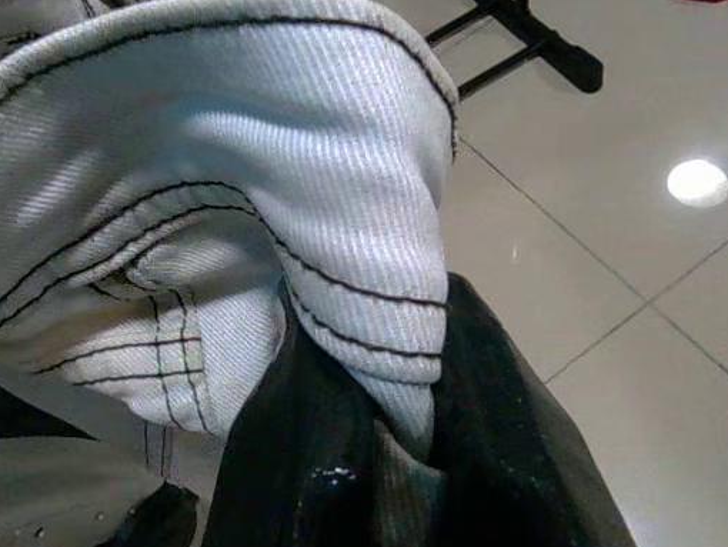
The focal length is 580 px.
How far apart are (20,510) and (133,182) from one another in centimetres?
37.6

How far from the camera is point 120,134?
0.224ft

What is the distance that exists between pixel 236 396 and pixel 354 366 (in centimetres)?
4.8

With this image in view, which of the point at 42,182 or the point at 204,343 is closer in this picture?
the point at 42,182

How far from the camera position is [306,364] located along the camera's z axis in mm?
64

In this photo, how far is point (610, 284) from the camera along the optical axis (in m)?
0.796

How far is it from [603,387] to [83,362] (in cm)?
74.2

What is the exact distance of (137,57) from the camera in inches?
2.34

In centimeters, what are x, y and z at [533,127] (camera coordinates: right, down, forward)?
(27.0, -23.4, 91.8)

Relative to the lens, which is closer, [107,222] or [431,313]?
[431,313]

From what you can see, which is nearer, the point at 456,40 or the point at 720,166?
the point at 720,166

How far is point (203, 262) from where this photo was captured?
0.308ft

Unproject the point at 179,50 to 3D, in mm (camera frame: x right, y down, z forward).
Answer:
(-20, -24, 59)

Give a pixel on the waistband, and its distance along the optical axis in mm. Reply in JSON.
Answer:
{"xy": [354, 277], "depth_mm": 60}

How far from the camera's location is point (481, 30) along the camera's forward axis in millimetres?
1027

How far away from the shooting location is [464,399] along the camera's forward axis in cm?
6.3

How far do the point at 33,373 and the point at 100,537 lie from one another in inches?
14.82

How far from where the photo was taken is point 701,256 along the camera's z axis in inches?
30.75
